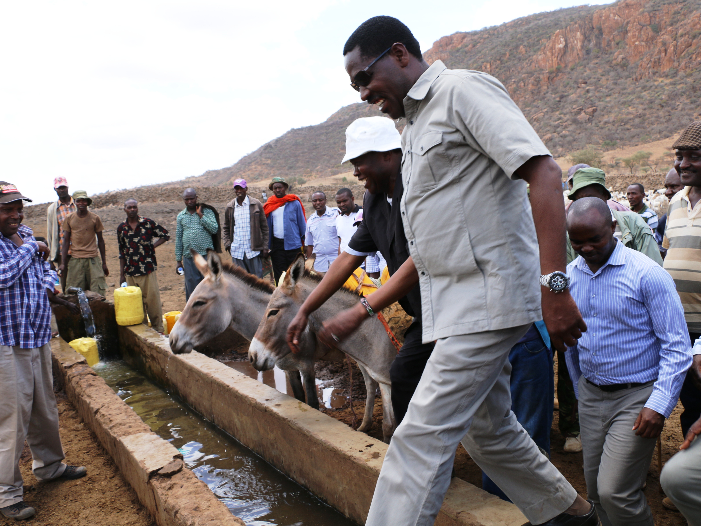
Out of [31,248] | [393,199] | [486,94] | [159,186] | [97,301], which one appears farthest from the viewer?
[159,186]

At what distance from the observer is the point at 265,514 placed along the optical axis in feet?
12.6

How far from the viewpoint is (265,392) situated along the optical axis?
4.67 metres

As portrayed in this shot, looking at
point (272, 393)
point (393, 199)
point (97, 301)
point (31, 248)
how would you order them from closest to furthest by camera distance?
point (393, 199), point (31, 248), point (272, 393), point (97, 301)

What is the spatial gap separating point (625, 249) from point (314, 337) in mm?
2566

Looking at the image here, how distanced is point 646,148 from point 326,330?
3861 cm

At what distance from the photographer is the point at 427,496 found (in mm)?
1910

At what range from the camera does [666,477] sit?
2141 mm

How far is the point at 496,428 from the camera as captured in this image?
2.12m

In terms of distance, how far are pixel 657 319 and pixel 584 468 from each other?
867 mm

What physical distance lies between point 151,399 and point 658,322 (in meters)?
5.81

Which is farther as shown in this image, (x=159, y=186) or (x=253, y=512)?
(x=159, y=186)

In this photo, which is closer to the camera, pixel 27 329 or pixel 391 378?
pixel 391 378

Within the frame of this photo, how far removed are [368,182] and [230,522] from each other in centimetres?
203

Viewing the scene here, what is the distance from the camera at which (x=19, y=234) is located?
13.5ft

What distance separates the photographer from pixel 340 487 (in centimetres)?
355

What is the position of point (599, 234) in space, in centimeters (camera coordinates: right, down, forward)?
(124, -14, 264)

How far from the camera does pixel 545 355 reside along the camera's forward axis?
3.20 meters

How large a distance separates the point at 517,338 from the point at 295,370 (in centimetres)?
316

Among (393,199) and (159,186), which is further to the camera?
(159,186)

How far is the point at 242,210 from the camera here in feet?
30.3

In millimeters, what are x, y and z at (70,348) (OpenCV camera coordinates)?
(-3654, 1114, 6761)

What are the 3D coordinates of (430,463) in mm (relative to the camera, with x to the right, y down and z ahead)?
(292, 735, 1923)
